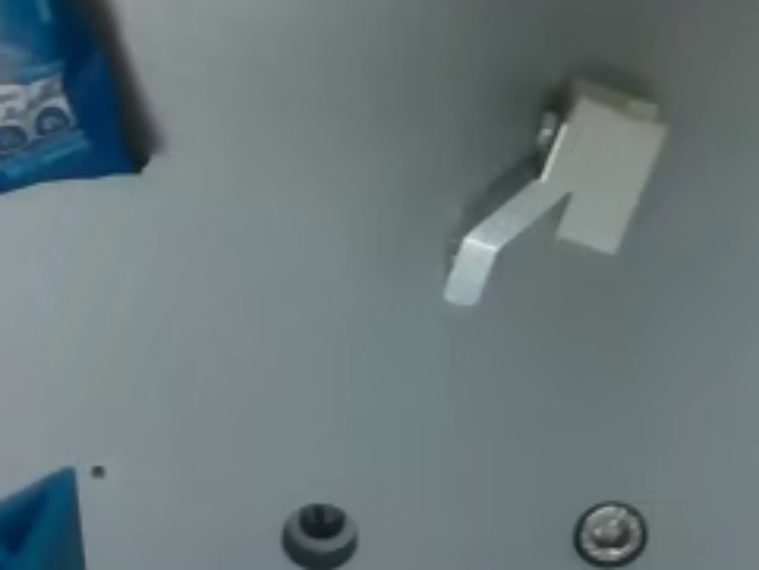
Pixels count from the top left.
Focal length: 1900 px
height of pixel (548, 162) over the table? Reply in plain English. Its height is 2.1 cm.
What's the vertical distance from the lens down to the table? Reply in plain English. It's 40.7 cm up.
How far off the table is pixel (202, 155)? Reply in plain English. Its height is 0.0 cm.
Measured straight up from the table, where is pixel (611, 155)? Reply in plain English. Its height is 2.2 cm.
